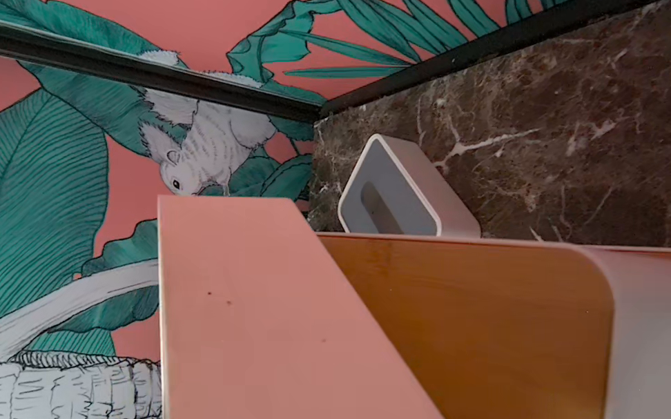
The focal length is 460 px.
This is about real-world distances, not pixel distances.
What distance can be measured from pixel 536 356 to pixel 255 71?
0.687m

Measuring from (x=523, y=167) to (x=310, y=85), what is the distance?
40.8cm

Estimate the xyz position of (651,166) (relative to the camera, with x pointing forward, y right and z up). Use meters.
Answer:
(0.377, 0.240, 0.028)

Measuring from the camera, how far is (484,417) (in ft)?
0.432

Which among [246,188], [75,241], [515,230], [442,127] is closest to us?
[515,230]

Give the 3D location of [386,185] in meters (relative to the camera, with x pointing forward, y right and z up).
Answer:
(0.557, 0.057, 0.023)

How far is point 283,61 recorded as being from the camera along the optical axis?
68.8 centimetres

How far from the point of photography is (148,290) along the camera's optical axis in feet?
2.444

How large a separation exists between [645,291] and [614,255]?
0.010 metres

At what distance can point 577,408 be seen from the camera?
4.37 inches

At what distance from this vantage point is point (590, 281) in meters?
0.113

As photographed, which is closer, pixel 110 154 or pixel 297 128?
pixel 110 154

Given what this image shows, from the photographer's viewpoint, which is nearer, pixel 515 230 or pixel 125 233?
pixel 515 230

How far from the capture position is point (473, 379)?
13.7cm

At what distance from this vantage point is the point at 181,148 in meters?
0.780

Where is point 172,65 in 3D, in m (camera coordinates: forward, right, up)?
(0.741, -0.261, 0.207)

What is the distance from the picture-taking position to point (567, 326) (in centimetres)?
11.6

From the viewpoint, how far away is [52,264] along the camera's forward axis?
67.4cm

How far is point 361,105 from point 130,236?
0.420 metres

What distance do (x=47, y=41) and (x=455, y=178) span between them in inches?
23.48

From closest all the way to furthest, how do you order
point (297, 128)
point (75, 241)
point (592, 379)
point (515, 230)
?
point (592, 379)
point (515, 230)
point (75, 241)
point (297, 128)

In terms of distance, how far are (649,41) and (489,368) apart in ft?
1.184

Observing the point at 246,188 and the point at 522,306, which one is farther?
the point at 246,188
